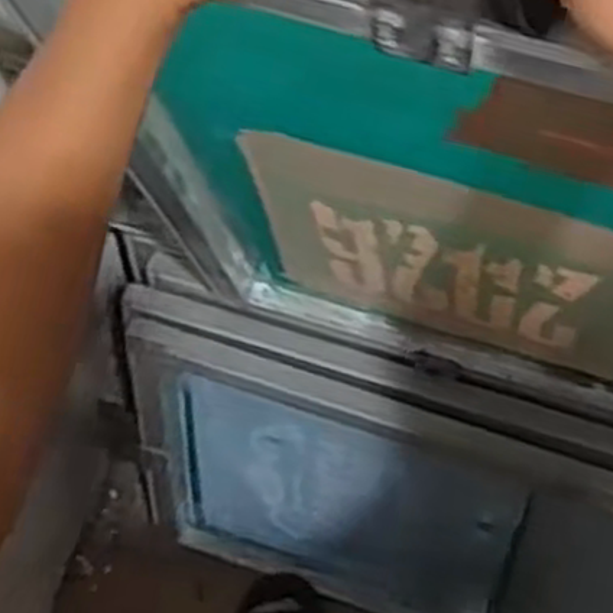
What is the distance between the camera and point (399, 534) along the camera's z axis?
4.212 feet

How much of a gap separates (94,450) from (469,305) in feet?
2.449

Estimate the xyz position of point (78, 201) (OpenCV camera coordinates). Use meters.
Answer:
(-0.082, -0.039, 0.388)

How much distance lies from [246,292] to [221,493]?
1.251 feet

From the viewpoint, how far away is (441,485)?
119.8 cm

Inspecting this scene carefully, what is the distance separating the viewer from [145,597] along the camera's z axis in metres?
1.483

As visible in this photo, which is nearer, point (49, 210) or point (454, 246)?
point (49, 210)

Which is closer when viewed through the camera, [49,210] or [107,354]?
[49,210]

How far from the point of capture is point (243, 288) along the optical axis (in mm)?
1049

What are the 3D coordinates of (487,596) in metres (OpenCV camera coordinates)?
(0.230, 0.365, 1.316)

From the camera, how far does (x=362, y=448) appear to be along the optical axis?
1186 mm

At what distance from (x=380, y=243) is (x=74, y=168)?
1.471 feet

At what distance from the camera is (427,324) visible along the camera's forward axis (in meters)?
0.984

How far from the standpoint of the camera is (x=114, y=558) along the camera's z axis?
1.499m

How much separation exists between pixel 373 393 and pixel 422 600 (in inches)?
14.91

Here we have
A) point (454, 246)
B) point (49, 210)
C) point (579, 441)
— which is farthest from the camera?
point (579, 441)

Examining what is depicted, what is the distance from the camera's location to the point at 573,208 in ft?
2.008

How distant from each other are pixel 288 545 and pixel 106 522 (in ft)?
0.931

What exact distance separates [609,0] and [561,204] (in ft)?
0.934

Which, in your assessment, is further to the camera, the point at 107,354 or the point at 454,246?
the point at 107,354

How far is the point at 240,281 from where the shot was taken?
3.414ft

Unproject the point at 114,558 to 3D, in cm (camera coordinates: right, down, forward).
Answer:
(-25.9, 34.6, 149.9)

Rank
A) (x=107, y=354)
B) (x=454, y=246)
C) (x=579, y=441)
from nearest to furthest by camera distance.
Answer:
1. (x=454, y=246)
2. (x=579, y=441)
3. (x=107, y=354)
